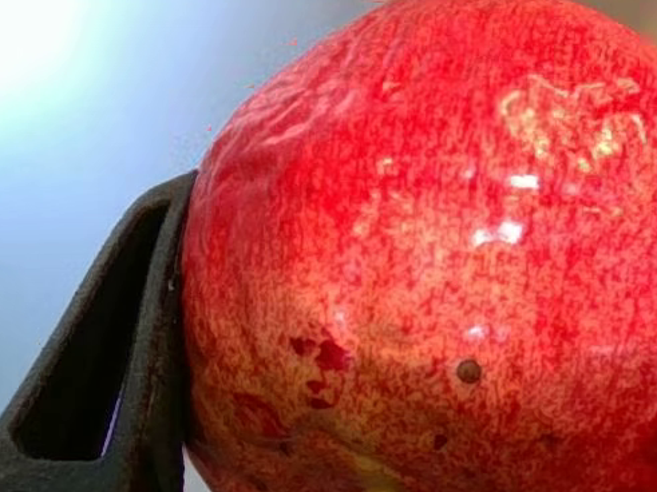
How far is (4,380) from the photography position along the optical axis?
90.4 cm

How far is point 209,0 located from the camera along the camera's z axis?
0.741m

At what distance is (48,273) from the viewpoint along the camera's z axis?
84.5cm

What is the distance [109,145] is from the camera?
0.784 meters

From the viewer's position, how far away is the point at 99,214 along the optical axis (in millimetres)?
829

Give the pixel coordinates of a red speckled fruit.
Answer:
(463, 281)

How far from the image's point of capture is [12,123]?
72.1 cm

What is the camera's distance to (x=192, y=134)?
821mm

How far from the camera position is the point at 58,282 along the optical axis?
2.814 ft
